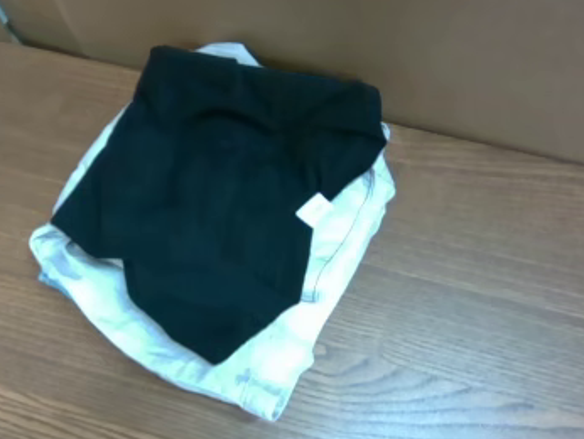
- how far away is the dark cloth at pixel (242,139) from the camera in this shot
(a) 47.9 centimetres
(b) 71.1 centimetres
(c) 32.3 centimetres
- (a)
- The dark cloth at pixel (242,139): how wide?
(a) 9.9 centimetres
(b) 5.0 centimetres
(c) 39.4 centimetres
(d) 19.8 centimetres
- (d)
